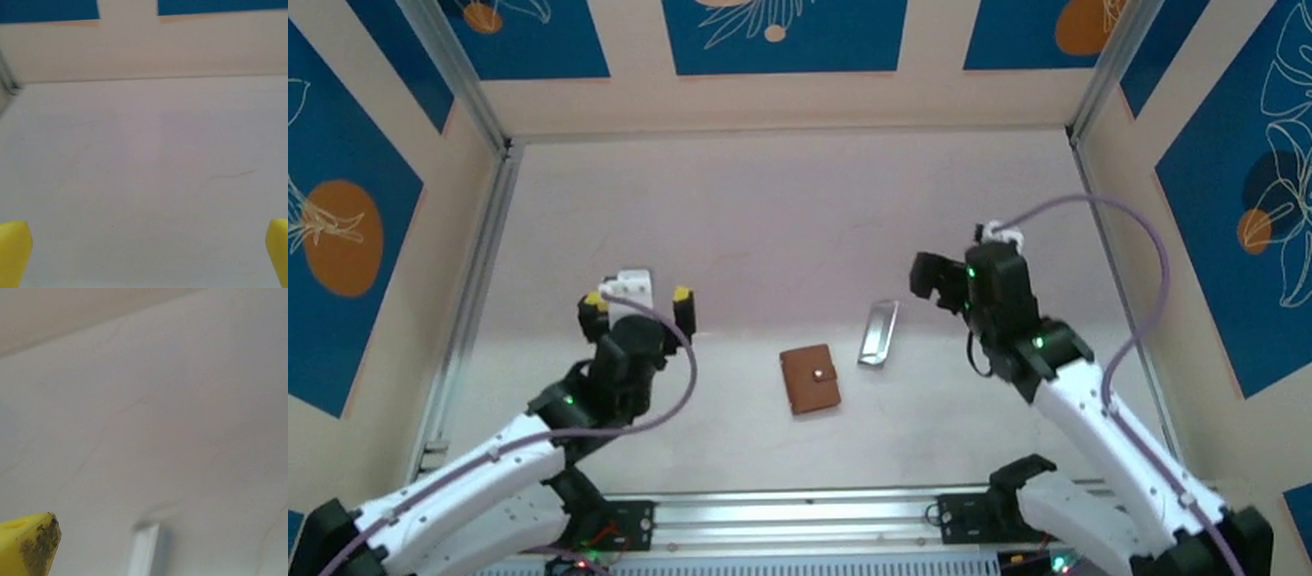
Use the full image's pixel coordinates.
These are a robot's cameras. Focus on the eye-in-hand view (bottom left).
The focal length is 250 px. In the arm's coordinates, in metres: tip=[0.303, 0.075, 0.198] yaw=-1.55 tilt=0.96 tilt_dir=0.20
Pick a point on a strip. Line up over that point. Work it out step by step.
Strip: at (142, 561)
Going straight down, the gripper lands at: (225, 551)
Offset right in the picture ≈ -0.088 m
Offset up in the picture ≈ -0.011 m
Picture right, in the arm's axes = (cos(yaw), sin(yaw)) = (cos(-1.55), sin(-1.55)) = (0.021, -1.000)
Picture up, in the arm's axes = (-sin(yaw), cos(yaw)) = (1.000, 0.021)
Move = offset right × picture right + offset up × picture up = -0.088 × (0.021, -1.000) + (-0.011) × (1.000, 0.021) = (-0.013, 0.088) m
Target = tip + move = (0.303, 0.075) + (-0.013, 0.088) = (0.290, 0.163) m
Length of the move = √((-0.013)² + 0.088²) = 0.089 m
Lined up before the move (within 0.02 m)? 0.089 ≥ 0.02, so no
